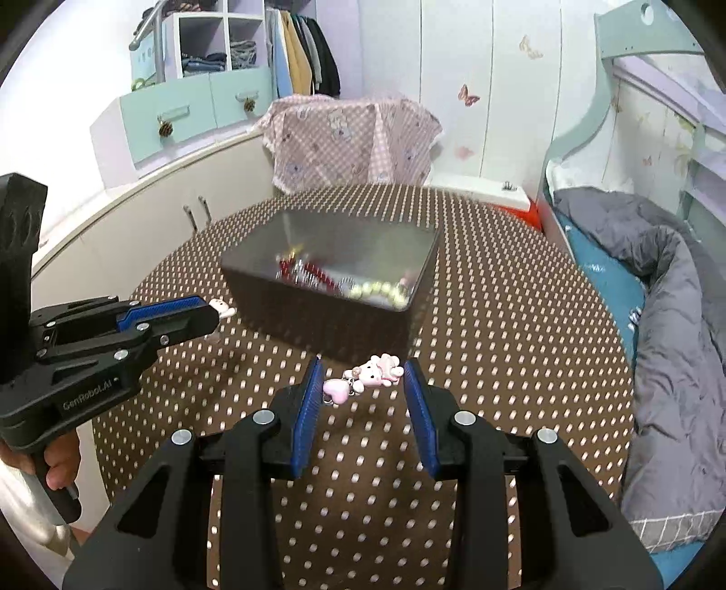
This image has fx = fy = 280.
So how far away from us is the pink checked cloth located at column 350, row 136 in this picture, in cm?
About 89.2 centimeters.
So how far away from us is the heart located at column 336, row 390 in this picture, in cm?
About 11.3 centimeters.
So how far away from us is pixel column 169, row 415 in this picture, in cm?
About 15.9 centimeters.
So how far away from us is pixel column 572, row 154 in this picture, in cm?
About 107.9 centimeters.
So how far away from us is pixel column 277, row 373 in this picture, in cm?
About 19.1 centimeters.
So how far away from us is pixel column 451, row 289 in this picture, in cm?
About 25.0 centimeters.
